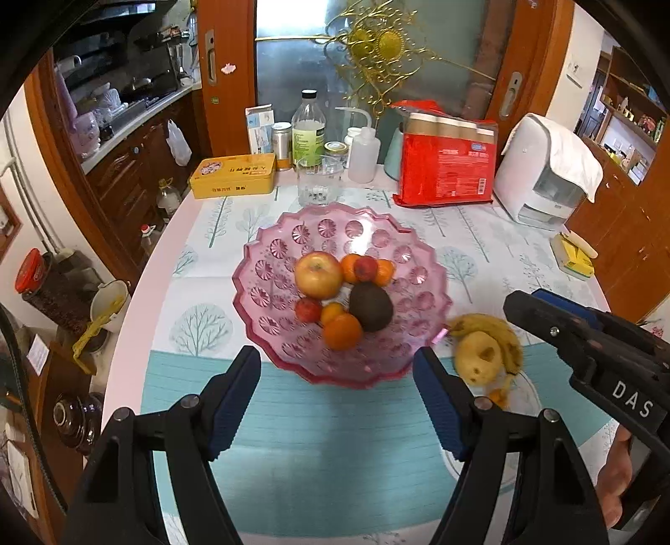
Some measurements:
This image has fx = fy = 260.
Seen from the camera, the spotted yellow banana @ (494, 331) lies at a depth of 30 cm.
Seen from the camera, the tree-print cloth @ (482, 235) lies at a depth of 50 cm.
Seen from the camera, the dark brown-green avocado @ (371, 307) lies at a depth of 31 cm.
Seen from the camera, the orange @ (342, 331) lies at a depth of 29 cm.
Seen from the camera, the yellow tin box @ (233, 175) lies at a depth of 47 cm.
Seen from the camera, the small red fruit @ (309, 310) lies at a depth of 32 cm.
